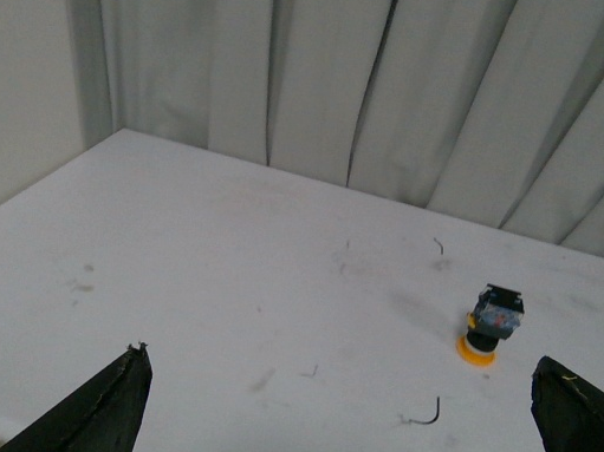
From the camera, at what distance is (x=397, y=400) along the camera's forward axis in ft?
1.333

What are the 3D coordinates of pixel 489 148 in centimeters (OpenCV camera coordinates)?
(23.4, -9.6, 59.5)

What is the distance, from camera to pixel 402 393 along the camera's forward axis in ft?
1.356

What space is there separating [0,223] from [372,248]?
43.2cm

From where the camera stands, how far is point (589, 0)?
47.9 cm

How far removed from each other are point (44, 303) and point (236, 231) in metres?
0.226

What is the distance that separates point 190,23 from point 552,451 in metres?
0.635

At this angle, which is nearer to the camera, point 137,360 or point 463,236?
point 137,360

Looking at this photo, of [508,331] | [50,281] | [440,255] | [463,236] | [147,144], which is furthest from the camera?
[147,144]

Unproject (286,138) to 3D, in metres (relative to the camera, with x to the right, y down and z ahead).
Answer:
(-0.022, -0.121, 0.664)

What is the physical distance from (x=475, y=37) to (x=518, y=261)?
0.286m

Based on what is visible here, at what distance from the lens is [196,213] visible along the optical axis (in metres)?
0.592

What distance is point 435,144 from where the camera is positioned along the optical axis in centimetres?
62.0

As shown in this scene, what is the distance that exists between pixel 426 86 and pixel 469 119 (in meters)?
0.067

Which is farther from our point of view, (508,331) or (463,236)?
(463,236)

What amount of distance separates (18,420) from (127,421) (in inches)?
12.68

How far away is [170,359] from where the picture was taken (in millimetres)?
402

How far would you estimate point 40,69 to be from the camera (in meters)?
0.561

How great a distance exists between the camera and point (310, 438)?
36.2cm

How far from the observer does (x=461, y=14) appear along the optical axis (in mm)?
515

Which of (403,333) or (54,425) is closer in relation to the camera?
(54,425)

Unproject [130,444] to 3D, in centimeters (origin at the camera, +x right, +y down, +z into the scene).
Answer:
(-3.4, 4.3, 8.9)

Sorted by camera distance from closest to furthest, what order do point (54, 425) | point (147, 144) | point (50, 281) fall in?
point (54, 425) → point (50, 281) → point (147, 144)
